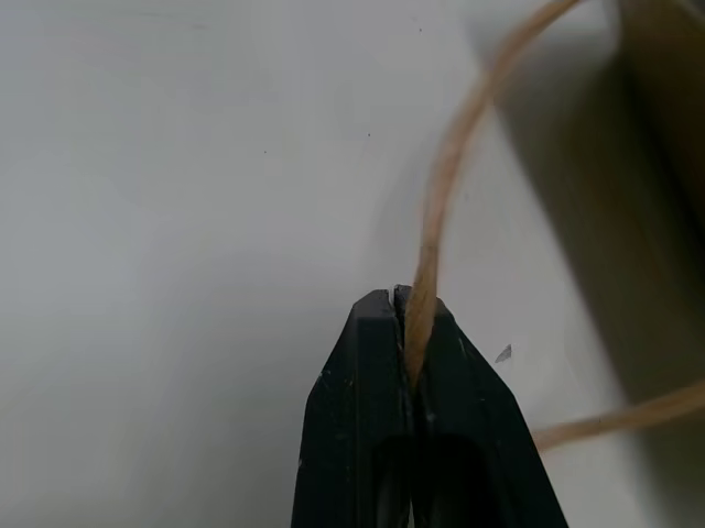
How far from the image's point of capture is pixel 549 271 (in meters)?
0.125

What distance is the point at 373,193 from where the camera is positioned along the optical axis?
0.116 metres

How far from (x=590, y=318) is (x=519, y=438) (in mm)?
79

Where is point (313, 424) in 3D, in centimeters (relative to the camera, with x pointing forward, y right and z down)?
(6.1, -0.4, 2.2)

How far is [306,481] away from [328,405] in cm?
1.1

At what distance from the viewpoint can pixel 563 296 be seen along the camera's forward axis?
0.124m

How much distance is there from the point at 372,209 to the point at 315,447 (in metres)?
0.070

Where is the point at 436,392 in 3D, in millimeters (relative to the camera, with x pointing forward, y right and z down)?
(63, 13, 19)

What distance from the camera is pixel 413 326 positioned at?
0.236 ft

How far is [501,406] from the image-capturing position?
0.205ft

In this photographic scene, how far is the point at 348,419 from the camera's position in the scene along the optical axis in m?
0.060

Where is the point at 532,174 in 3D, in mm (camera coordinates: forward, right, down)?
(132, 58, -28)

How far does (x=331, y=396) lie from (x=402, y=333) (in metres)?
0.017

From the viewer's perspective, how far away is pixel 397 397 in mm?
63

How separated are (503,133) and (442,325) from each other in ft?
0.276

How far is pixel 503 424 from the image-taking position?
0.198ft

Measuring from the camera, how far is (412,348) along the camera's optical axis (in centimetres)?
6.9
